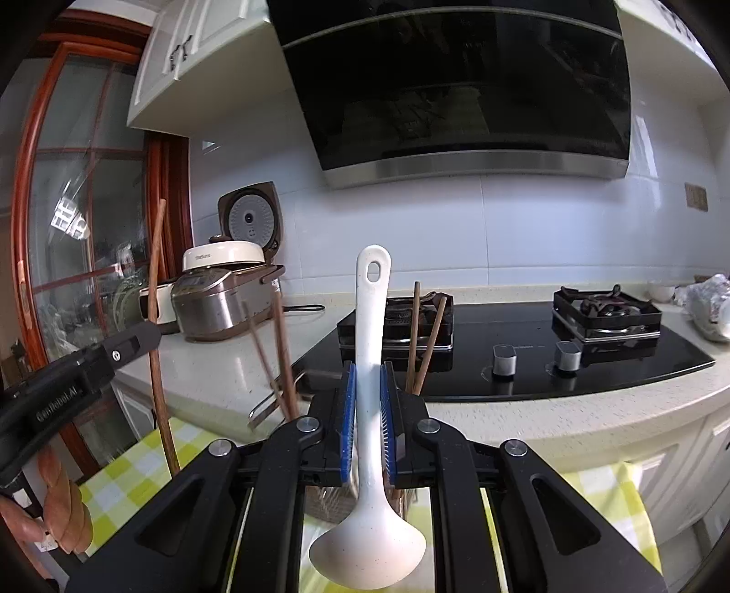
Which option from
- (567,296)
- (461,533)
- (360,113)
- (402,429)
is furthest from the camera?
(360,113)

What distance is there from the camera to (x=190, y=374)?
0.47 meters

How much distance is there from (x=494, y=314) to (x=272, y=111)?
0.99 metres

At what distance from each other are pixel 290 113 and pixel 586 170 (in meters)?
0.96

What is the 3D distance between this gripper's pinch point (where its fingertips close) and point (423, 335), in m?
0.36

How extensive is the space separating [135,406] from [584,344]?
1.09 meters

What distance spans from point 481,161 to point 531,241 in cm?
27.6

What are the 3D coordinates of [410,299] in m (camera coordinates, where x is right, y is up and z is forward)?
(0.097, 0.005, 0.619)

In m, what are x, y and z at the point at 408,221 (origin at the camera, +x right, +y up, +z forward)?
(0.122, 0.237, 0.802)

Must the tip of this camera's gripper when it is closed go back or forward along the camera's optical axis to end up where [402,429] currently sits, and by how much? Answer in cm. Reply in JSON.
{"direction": "back", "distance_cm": 5.0}

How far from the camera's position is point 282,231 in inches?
34.27

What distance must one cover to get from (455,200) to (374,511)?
2.610 ft

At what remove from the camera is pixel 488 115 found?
519 millimetres

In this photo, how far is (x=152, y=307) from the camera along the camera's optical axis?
14.8cm

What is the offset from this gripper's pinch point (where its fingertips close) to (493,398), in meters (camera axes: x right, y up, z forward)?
(0.156, -0.084, 0.181)

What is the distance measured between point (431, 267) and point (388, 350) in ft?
1.32

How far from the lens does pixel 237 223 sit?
889 mm

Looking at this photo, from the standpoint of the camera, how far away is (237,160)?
0.91 m

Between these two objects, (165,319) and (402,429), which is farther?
(165,319)

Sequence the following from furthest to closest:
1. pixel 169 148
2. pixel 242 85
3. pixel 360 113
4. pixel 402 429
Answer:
pixel 169 148 > pixel 242 85 > pixel 360 113 > pixel 402 429

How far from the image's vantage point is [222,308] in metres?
0.64

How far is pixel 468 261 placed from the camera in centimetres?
78.0

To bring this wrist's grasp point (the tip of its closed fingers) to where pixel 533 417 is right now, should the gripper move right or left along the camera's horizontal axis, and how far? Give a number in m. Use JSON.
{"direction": "right", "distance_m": 0.189}

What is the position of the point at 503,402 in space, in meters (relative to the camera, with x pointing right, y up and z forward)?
(0.168, -0.124, 0.303)

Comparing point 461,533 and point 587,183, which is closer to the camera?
point 461,533

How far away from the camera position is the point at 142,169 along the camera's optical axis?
86.2cm

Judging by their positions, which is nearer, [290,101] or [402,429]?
[402,429]
